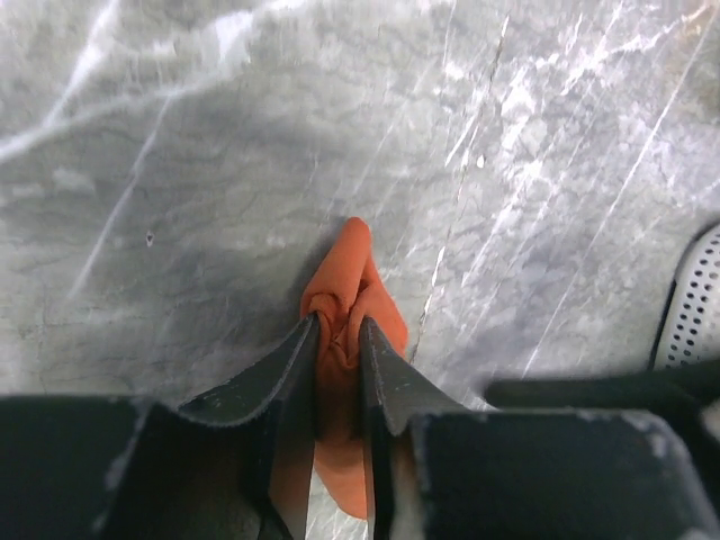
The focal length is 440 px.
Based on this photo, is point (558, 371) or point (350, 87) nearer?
point (350, 87)

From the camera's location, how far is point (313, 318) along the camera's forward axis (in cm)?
13.7

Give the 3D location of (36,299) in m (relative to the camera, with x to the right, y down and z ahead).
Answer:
(-0.082, 0.007, 0.111)

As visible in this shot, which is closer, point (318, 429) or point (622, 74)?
point (318, 429)

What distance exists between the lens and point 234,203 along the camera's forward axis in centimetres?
13.5

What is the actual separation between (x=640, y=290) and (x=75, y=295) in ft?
1.360

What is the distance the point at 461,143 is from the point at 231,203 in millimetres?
105

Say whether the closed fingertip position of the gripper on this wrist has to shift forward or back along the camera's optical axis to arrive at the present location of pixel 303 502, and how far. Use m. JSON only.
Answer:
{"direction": "back", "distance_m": 0.050}

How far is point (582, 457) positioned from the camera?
32 mm

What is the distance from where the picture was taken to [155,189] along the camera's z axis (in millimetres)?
121

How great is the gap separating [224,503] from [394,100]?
0.472 feet

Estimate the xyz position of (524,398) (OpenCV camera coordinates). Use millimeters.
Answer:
(73, 56, 193)

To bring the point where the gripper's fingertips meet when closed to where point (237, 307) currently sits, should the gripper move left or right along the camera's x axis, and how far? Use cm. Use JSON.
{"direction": "left", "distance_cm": 3.4}

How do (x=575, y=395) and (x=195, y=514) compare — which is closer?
(x=195, y=514)

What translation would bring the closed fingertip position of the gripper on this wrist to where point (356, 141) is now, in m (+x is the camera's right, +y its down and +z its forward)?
(0.005, -0.064, 0.007)

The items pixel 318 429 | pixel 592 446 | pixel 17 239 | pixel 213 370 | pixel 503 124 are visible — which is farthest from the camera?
pixel 503 124

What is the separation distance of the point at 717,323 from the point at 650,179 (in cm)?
17.1

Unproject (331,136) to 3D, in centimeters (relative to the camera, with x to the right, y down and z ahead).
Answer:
(-0.9, -4.6, 14.9)

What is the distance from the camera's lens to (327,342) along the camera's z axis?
132mm

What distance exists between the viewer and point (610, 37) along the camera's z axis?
0.767 feet

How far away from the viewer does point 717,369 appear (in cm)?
16.9

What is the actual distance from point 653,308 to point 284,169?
0.415 m

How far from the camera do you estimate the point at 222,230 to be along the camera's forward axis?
0.136 metres

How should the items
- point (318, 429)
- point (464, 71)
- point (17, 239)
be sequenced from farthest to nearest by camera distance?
1. point (464, 71)
2. point (318, 429)
3. point (17, 239)

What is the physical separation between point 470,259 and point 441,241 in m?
0.026

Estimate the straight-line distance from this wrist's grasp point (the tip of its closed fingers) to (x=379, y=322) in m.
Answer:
0.014

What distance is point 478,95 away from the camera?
186mm
